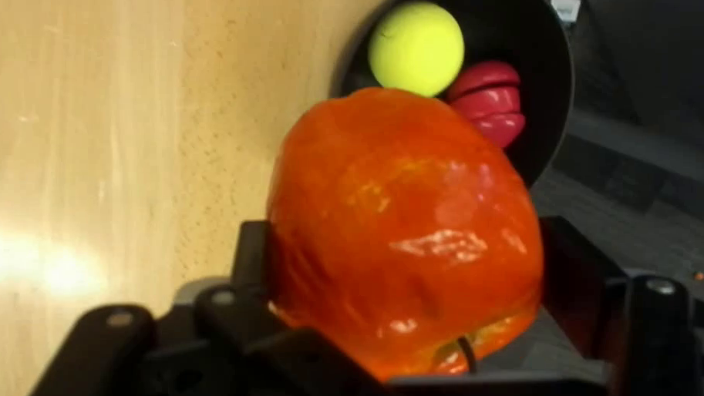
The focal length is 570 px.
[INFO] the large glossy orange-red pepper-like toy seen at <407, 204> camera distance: 13.4 centimetres.
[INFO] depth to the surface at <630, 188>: 170.9 centimetres.
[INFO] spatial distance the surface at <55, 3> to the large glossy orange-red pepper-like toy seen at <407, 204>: 28.7 centimetres.
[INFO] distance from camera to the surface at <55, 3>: 32.4 centimetres.
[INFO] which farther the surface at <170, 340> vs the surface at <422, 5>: The surface at <422, 5>.
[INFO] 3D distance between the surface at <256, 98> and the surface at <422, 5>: 12.1 centimetres.
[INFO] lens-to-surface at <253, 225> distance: 15.6 centimetres.
